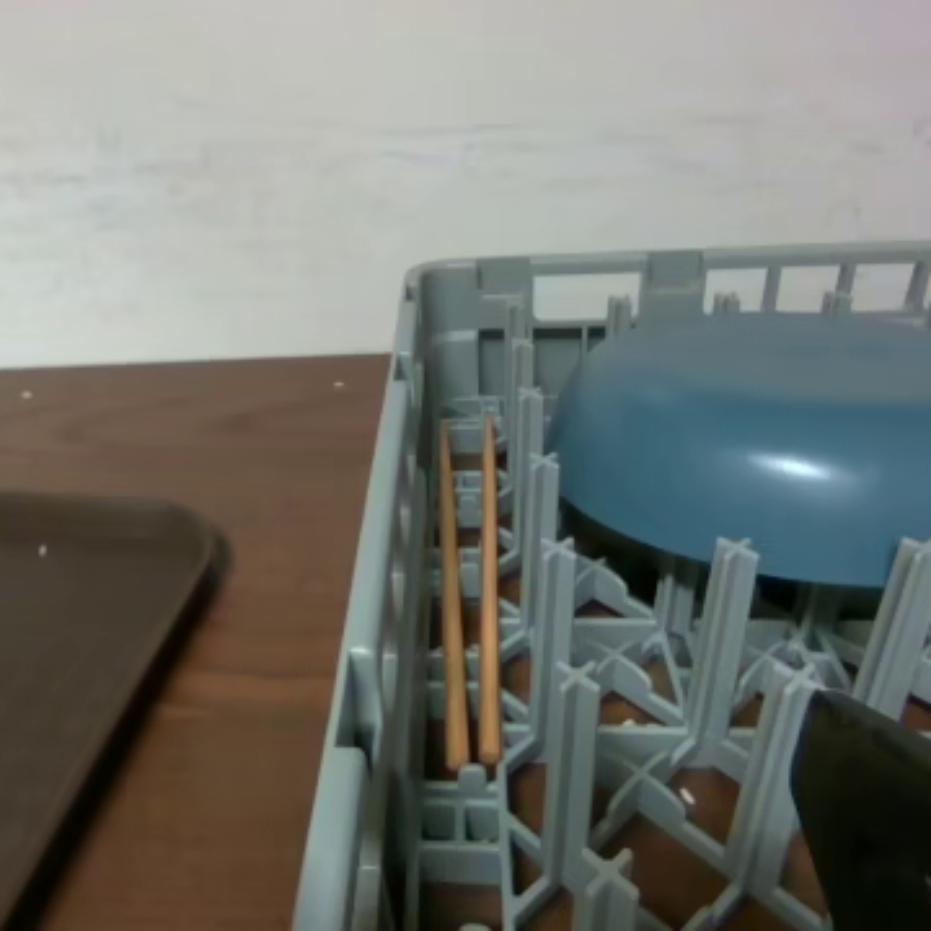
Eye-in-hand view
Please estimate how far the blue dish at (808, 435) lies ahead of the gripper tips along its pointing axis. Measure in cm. 17.7
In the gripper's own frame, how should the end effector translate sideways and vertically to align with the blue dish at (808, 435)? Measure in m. 0.141 right, 0.033 down
